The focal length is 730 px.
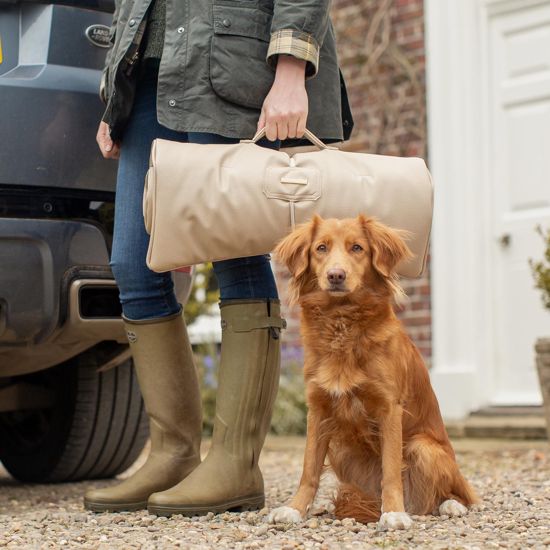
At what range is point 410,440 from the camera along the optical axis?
2223 millimetres

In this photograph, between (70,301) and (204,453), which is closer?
(70,301)

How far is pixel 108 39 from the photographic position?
256 cm

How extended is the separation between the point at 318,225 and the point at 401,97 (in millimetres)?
3901

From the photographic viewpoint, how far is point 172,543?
6.05ft

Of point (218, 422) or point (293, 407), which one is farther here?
point (293, 407)

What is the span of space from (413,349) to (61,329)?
1.15m

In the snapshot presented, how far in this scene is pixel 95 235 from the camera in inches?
97.0

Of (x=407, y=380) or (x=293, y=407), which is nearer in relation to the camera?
(x=407, y=380)

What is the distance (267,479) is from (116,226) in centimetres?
155

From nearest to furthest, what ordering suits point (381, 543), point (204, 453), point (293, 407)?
1. point (381, 543)
2. point (204, 453)
3. point (293, 407)

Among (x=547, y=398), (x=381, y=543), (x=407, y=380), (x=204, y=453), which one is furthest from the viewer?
(x=204, y=453)

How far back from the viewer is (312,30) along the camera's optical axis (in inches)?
85.3

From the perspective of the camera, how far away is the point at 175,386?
2457 mm

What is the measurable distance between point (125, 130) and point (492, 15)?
3914mm

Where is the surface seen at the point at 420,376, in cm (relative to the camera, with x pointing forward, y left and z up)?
(230, -46, -32)

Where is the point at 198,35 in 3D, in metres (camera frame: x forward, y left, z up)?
(2.16, 0.23, 0.71)

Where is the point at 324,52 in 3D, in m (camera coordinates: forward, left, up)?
(2.41, -0.16, 0.74)

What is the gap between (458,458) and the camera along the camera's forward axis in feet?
13.3

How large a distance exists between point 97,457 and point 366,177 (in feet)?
5.79

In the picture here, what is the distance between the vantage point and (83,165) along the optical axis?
2465 millimetres

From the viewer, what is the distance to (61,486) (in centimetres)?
311

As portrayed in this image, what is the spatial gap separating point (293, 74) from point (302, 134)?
18 centimetres
